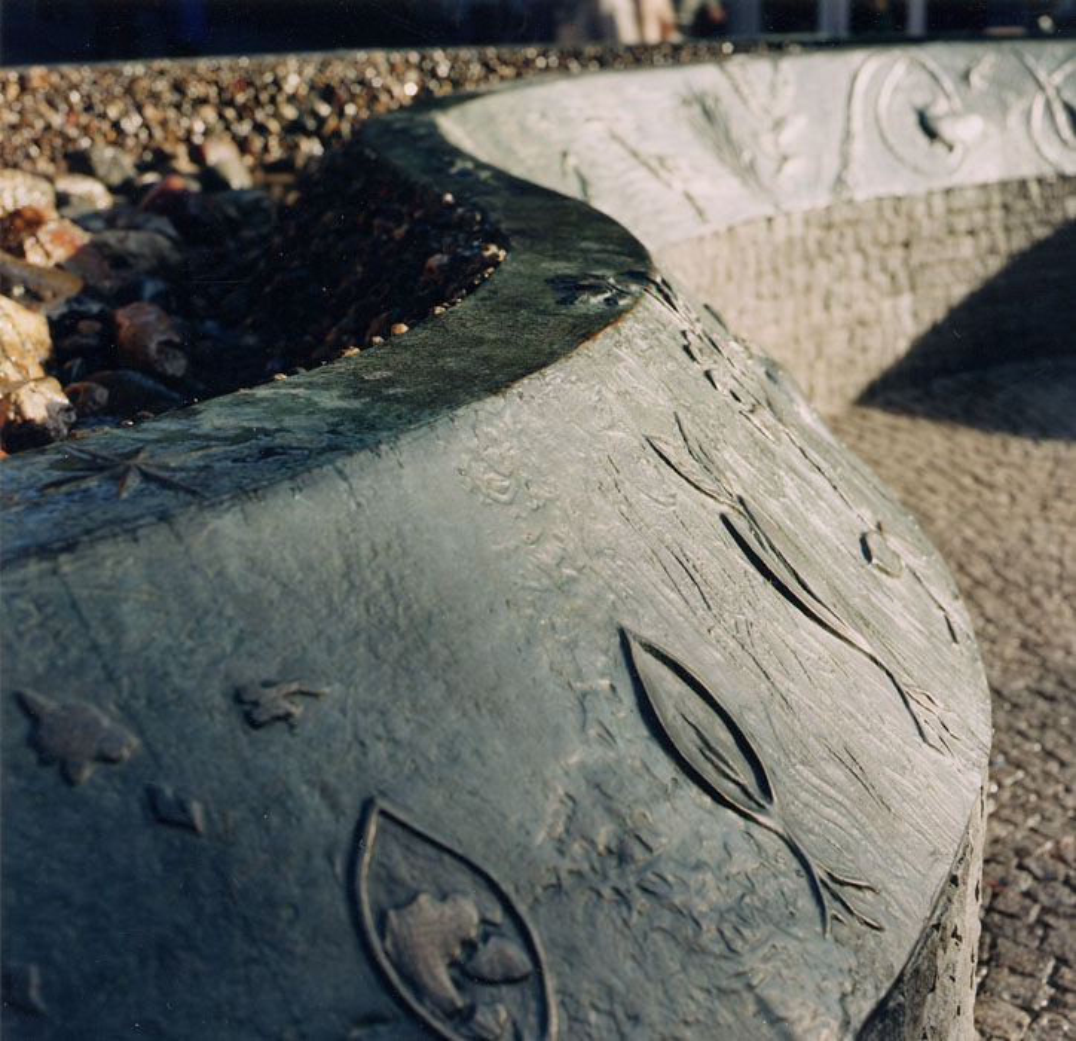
The brown pebble at column 150, row 339 is further than the carved grass relief at column 791, row 576 by how much?
around 467mm
Give the depth of the carved plant stem relief at column 730, row 766 relative to the camera.
around 1087mm
Which would the camera see as farther away: point column 611, row 485 or point column 300, row 263?
point column 300, row 263
What depth does the camera see point column 245, row 610 at?
around 989mm
Quick one: depth of point column 810, row 861?
around 1077mm
